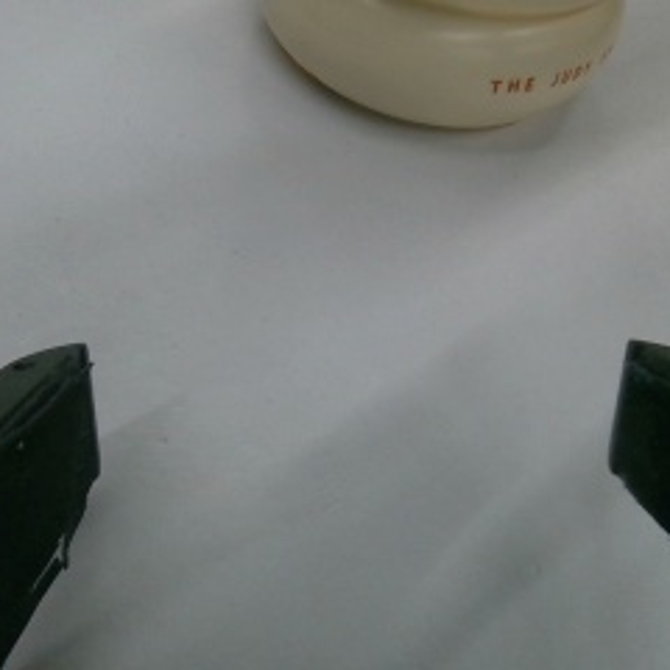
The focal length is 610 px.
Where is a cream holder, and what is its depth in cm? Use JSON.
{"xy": [453, 62], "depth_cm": 14.1}
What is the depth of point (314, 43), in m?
0.15
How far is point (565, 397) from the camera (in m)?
0.13
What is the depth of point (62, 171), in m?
0.15
